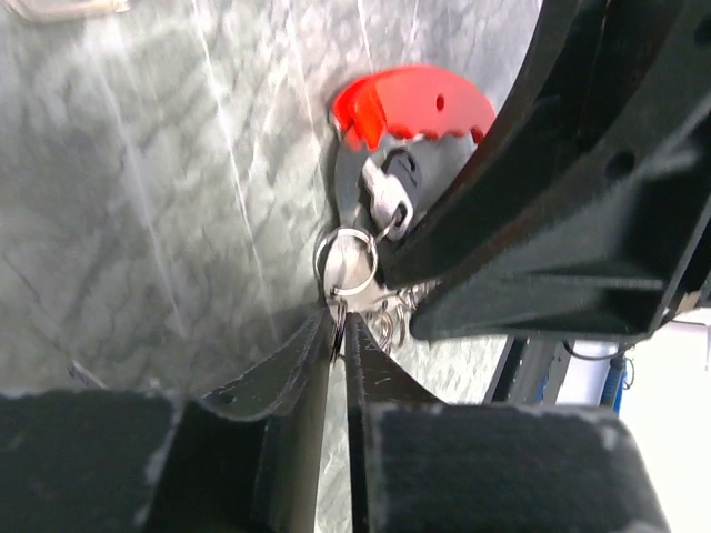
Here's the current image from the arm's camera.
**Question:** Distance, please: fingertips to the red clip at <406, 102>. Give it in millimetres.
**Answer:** approx. 88 millimeters

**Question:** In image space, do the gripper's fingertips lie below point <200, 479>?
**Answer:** no

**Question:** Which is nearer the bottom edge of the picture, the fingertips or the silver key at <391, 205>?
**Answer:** the fingertips

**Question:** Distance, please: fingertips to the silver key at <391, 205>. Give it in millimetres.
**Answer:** approx. 54 millimeters

